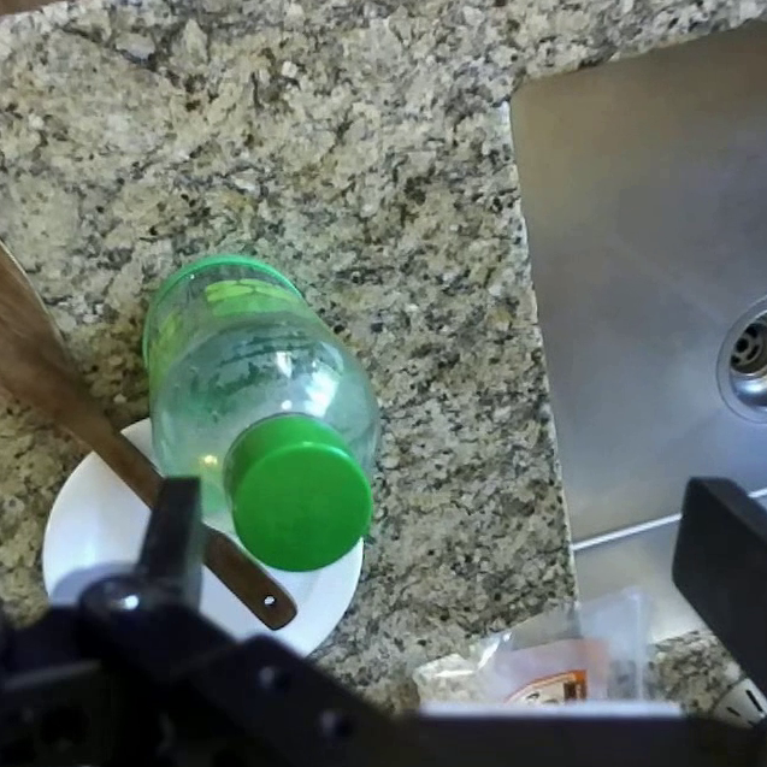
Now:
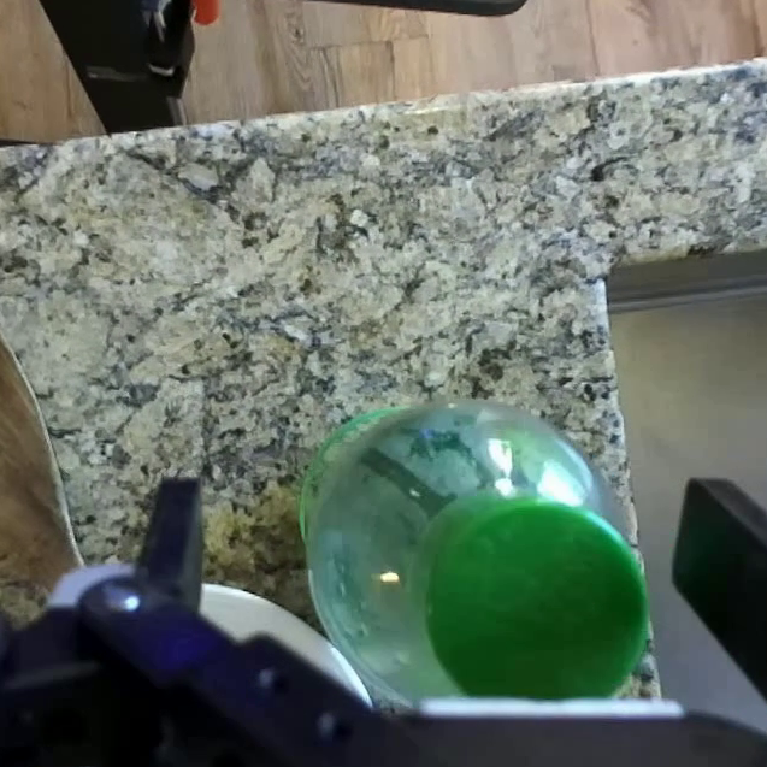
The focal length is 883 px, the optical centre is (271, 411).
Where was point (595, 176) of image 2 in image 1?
[498, 2]
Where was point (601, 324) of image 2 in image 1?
[506, 142]
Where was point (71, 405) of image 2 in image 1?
[59, 275]
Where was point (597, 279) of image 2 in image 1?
[502, 102]
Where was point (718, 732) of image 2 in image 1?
on the gripper
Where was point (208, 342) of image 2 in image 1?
[170, 204]
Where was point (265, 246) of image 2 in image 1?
[207, 107]
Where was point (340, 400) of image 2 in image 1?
[290, 239]
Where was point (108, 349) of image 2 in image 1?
[82, 222]
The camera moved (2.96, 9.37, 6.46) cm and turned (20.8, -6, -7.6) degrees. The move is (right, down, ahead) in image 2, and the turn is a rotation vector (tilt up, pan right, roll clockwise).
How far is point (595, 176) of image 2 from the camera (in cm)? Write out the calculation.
In image 1: (498, 2)
Lens distortion: small
Without the rotation = (498, 2) rotated by (-20.8, 6, 7.6) degrees = (605, 377)
Disparity in y = 377 − 176 = 201 px
Pixels from centre = 377 − 411 = -34 px
Depth = (focal length × move down − pixels from centre × move ahead) ÷ disparity = (883 × 9.37 − (-34) × 6.46) ÷ 201 = (8273.71 − (-219.64)) ÷ 201 = 8493.35 ÷ 201 = 42.3 cm
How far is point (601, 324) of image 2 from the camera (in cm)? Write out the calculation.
In image 1: (506, 142)
Lens distortion: small
Without the rotation = (506, 142) rotated by (-20.8, 6, 7.6) degrees = (611, 506)
Disparity in y = 506 − 324 = 182 px
Pixels from centre = 506 − 411 = 95 px
Depth = (focal length × move down − pixels from centre × move ahead) ÷ disparity = (883 × 9.37 − 95 × 6.46) ÷ 182 = (8273.71 − 613.7) ÷ 182 = 7660.01 ÷ 182 = 42.1 cm
